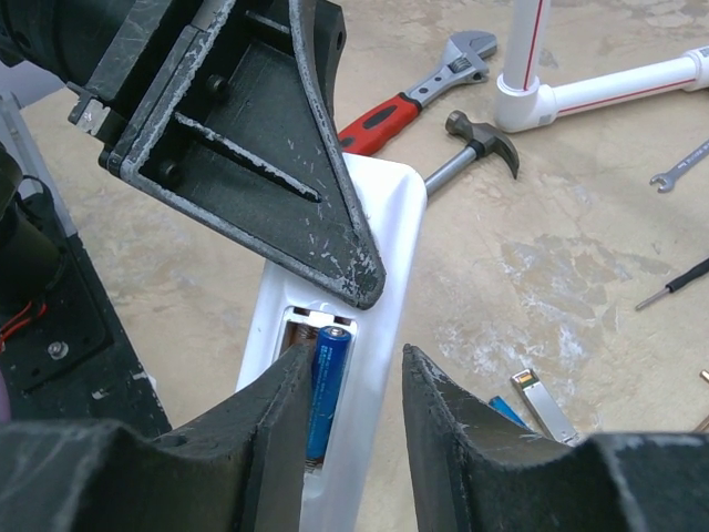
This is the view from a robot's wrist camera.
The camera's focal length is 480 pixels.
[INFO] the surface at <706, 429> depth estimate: 27.1 centimeters
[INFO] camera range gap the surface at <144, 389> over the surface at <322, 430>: 19.4 centimeters
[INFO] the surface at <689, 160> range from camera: 37.3 centimeters
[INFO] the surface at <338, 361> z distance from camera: 14.7 centimeters
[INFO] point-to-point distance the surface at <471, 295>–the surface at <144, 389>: 24.1 centimeters
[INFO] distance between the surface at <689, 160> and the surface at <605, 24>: 19.8 centimeters
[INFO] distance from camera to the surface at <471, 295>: 34.1 centimeters
